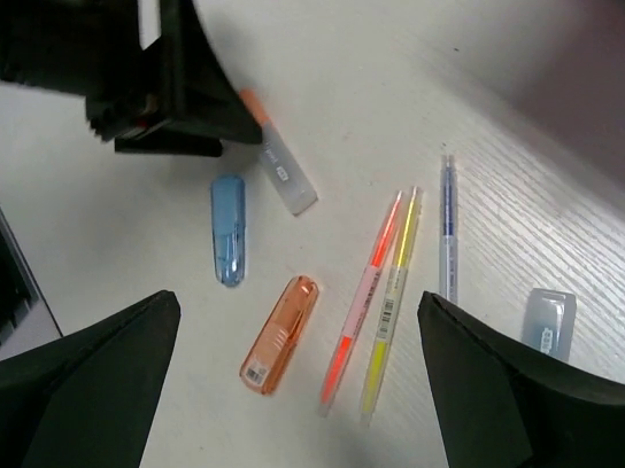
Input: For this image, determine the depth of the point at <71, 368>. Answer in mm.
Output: 85 mm, roughly.
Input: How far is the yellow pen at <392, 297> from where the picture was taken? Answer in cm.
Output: Depth: 27.8 cm.
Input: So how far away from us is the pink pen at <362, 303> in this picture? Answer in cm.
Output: Roughly 28.7 cm.
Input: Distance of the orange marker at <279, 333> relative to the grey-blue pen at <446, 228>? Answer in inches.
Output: Around 5.1 in, point to point.
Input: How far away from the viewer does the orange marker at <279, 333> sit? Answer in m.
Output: 0.302 m, roughly.
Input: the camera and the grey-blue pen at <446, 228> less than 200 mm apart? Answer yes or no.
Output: No.
